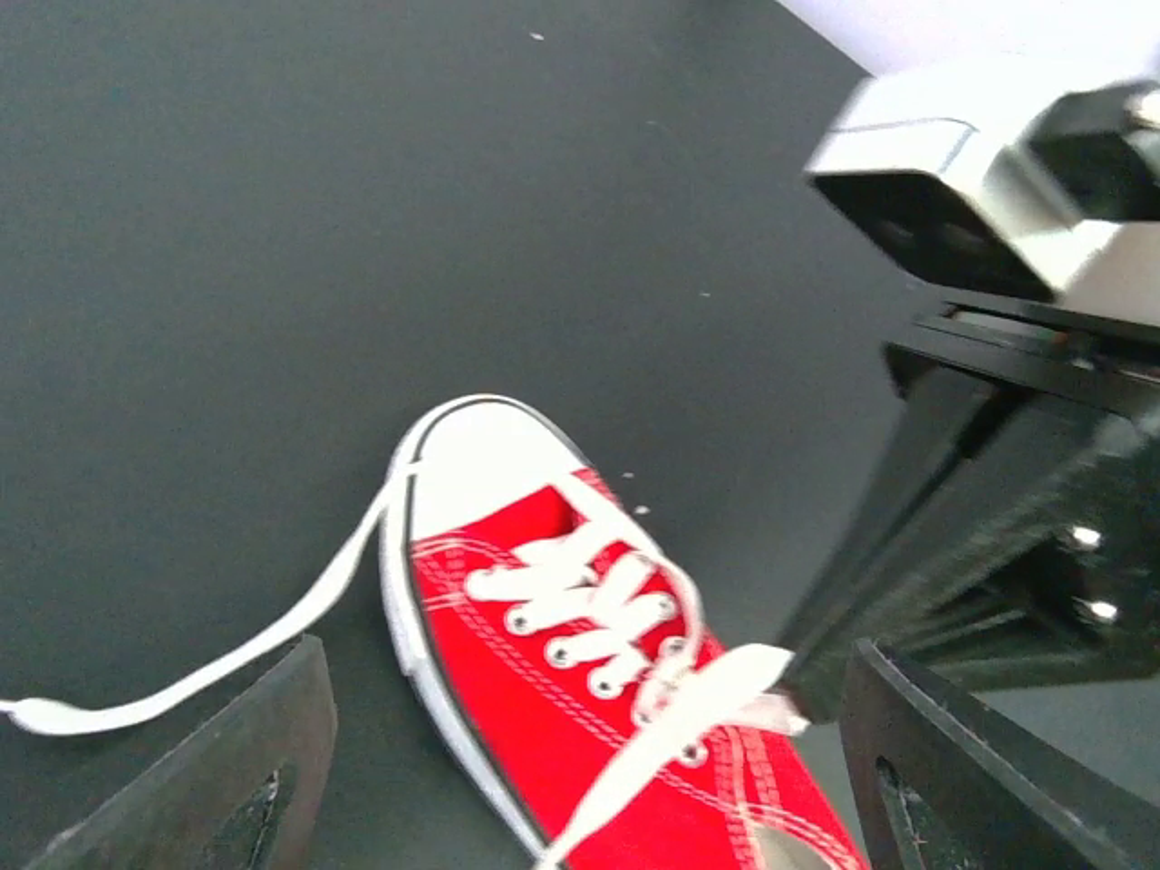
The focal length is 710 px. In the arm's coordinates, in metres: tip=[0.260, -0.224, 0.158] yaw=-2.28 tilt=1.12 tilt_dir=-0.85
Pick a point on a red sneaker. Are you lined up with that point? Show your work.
Red sneaker: at (682, 725)
Where the gripper would land if lowered vertically: (444, 846)
Gap right in the image ≈ 0.039 m
Gap up in the image ≈ 0.013 m
Image right, in the arm's axes = (cos(yaw), sin(yaw)) = (cos(-2.28), sin(-2.28)) = (-0.651, -0.759)
Image up, in the arm's axes = (-sin(yaw), cos(yaw)) = (0.759, -0.651)
Move = gap right · image right + gap up · image up = 0.039 · (-0.651, -0.759) + 0.013 · (0.759, -0.651) = (-0.016, -0.038) m
New position = tip + move = (0.260, -0.224) + (-0.016, -0.038) = (0.244, -0.262) m
Distance to move = √((-0.016)² + (-0.038)²) = 0.041 m
Lined up (within 0.02 m)? 0.041 ≥ 0.02, so no
